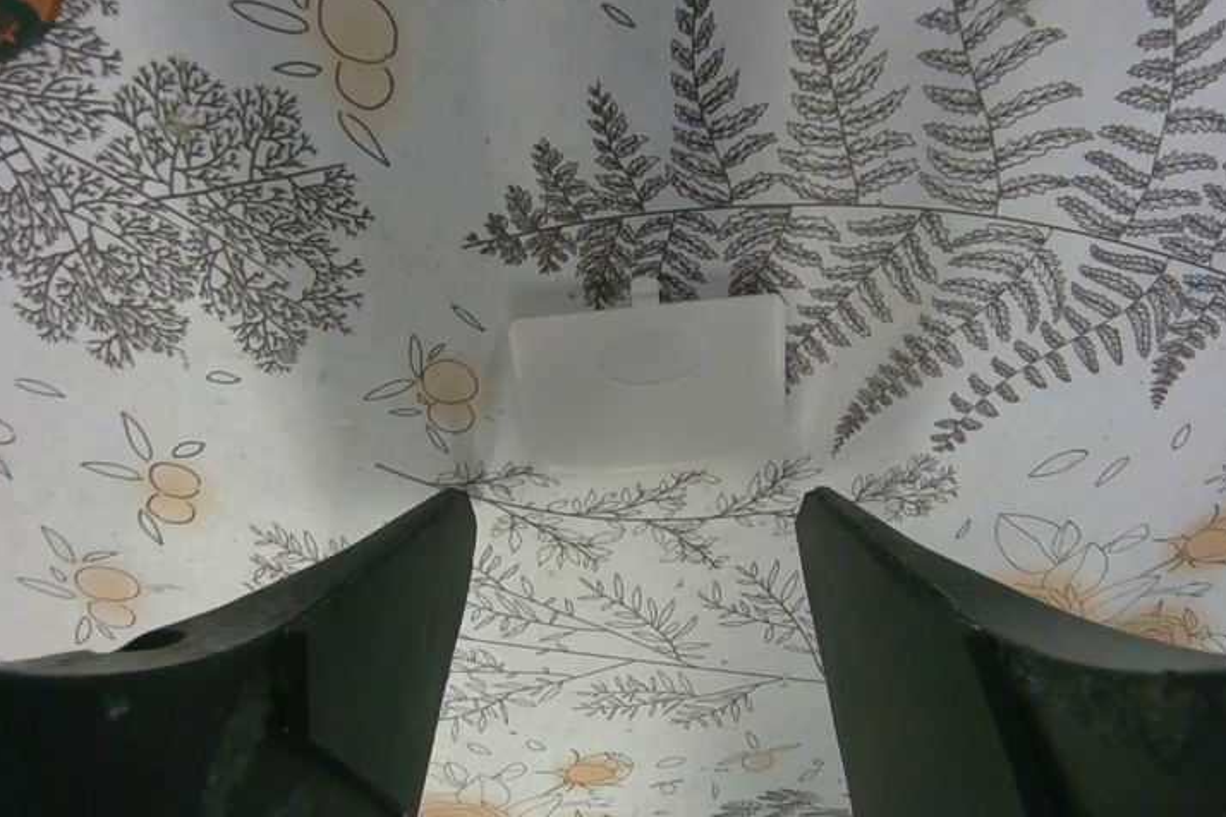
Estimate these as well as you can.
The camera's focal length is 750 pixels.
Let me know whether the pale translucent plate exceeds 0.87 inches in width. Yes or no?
yes
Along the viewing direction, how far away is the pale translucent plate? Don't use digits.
five inches
